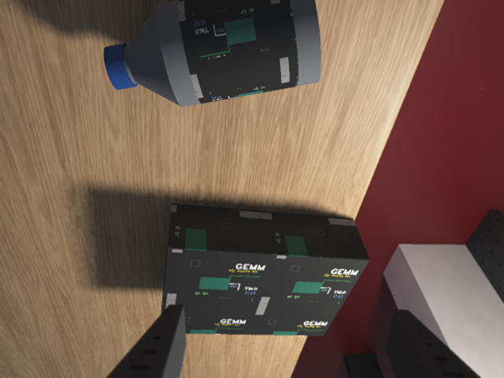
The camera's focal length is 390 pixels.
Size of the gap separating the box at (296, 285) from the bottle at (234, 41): 140 millimeters
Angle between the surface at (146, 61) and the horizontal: 43°
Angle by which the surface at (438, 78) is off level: 0°
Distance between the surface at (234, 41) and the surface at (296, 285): 275 millimeters
